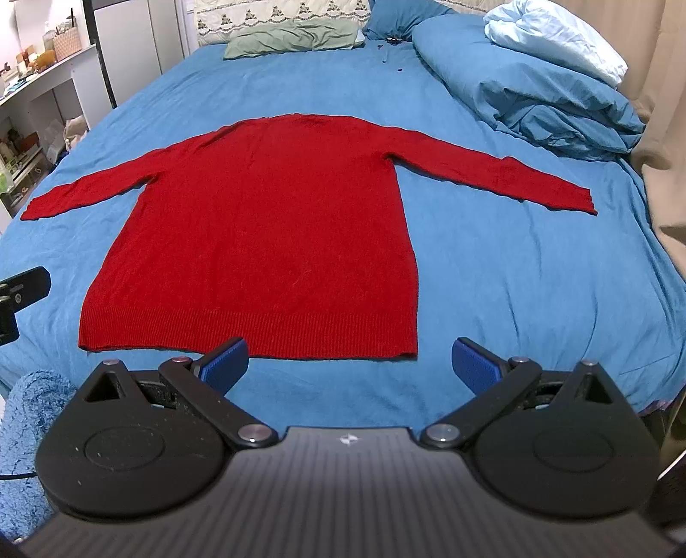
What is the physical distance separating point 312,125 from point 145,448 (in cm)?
71.4

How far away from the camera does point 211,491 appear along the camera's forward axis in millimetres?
42

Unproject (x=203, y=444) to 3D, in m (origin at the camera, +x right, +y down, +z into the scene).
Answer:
(-0.029, 0.034, 0.052)

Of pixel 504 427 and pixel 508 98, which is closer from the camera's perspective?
pixel 504 427

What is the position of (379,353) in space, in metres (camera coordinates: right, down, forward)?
(0.033, 0.085, 0.325)

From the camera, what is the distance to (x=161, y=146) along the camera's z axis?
656 mm

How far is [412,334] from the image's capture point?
0.340 meters

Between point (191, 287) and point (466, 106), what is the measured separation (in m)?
0.798

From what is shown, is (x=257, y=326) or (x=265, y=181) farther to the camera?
(x=265, y=181)

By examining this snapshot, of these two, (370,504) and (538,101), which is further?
(538,101)

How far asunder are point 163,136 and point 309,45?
895 mm

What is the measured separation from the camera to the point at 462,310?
0.363 metres

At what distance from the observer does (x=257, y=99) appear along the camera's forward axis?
0.834 m

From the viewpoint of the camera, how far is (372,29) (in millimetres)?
1314

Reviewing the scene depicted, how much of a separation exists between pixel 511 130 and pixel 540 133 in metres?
0.073

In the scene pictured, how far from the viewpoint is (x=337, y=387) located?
1.000 feet

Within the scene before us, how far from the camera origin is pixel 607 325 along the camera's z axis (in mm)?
335
